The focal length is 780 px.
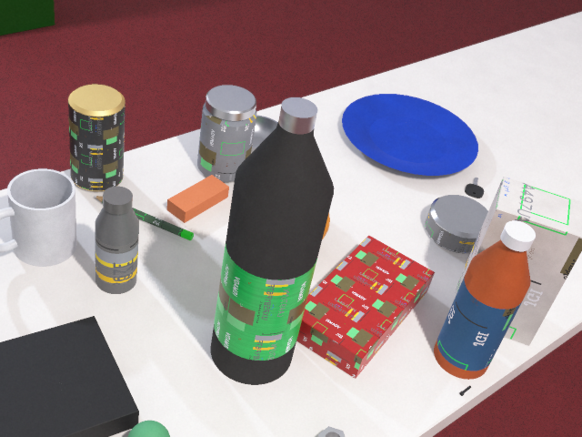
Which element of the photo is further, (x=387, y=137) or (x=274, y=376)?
(x=387, y=137)

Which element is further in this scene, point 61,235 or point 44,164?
point 44,164

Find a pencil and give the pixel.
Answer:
(160, 223)

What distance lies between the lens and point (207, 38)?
2.548 meters

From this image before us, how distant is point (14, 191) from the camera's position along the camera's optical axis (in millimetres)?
859

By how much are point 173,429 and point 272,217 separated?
0.244m

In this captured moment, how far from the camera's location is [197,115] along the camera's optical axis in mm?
2210

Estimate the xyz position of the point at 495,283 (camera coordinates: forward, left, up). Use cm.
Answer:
(76.6, -20.0, -6.4)

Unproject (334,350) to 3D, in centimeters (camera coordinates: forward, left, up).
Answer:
(82.5, -4.6, -13.9)

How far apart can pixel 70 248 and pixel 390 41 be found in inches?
80.91

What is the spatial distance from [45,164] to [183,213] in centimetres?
109.9

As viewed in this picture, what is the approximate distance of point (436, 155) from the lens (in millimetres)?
1165

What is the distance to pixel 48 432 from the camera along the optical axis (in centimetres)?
69.5

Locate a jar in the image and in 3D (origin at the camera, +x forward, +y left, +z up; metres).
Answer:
(225, 131), at (0.982, 0.082, 0.109)

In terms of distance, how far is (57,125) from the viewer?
207.1 cm

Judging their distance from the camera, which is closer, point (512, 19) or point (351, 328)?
point (351, 328)

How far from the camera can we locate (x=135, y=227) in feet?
2.693

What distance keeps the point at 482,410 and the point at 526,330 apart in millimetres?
749

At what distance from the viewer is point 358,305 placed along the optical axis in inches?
33.95
